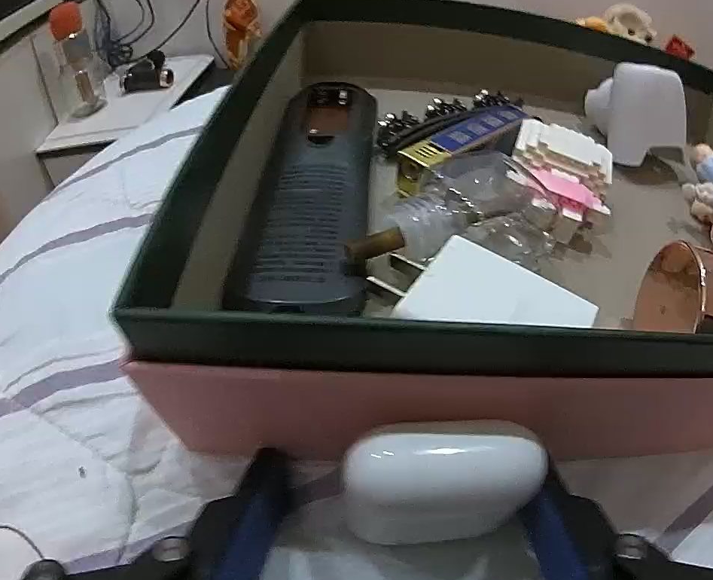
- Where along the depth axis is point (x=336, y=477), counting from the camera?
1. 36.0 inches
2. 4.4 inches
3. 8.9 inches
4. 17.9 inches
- 2.
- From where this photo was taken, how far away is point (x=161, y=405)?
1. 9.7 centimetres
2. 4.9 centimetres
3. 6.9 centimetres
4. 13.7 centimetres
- 1.
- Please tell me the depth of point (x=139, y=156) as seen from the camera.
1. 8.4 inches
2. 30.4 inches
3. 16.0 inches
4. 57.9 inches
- 1.
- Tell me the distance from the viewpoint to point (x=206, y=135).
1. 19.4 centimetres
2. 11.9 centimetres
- 2.
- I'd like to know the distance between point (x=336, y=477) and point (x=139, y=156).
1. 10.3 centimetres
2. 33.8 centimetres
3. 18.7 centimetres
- 3.
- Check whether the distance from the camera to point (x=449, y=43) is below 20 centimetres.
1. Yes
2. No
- 2.
